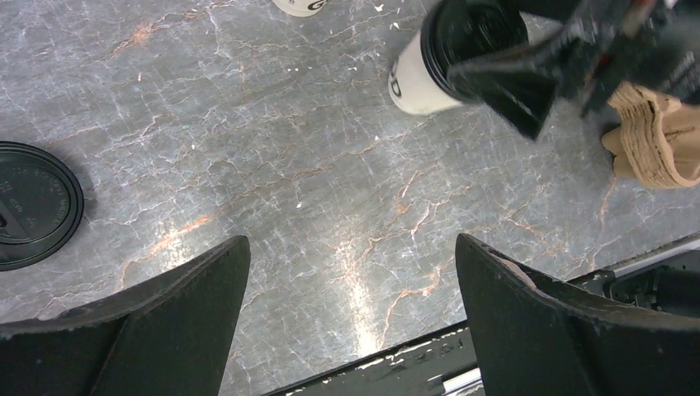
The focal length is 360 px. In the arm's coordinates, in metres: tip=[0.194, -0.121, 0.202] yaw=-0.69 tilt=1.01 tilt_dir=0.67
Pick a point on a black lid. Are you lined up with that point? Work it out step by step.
Black lid: at (40, 187)
Going straight down, the gripper lands at: (287, 237)
Error right in the picture ≈ -0.189 m
Error up in the picture ≈ 0.039 m
Picture right, in the arm's axes = (cos(yaw), sin(yaw)) = (cos(-0.69), sin(-0.69)) = (0.771, -0.637)
Picture up, in the arm's axes = (-sin(yaw), cos(yaw)) = (0.637, 0.771)
Move = error right * picture right + error up * picture up = -0.189 * (0.771, -0.637) + 0.039 * (0.637, 0.771) = (-0.121, 0.150) m
Goal = tip + move = (0.194, -0.121) + (-0.121, 0.150) = (0.073, 0.029) m
Length of the move = sqrt((-0.121)^2 + 0.150^2) = 0.193 m
Lined up (within 0.02 m)? 0.193 >= 0.02, so no
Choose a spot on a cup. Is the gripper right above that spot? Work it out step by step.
Cup: at (472, 28)
Going straight down, the gripper lands at: (287, 237)
Error right in the picture ≈ 0.119 m
Error up in the picture ≈ 0.157 m
Picture right, in the arm's axes = (cos(yaw), sin(yaw)) = (cos(-0.69), sin(-0.69)) = (0.771, -0.637)
Picture up, in the arm's axes = (-sin(yaw), cos(yaw)) = (0.637, 0.771)
Move = error right * picture right + error up * picture up = 0.119 * (0.771, -0.637) + 0.157 * (0.637, 0.771) = (0.192, 0.045) m
Goal = tip + move = (0.194, -0.121) + (0.192, 0.045) = (0.386, -0.076) m
Length of the move = sqrt(0.192^2 + 0.045^2) = 0.197 m
Lined up (within 0.02 m)? 0.197 >= 0.02, so no
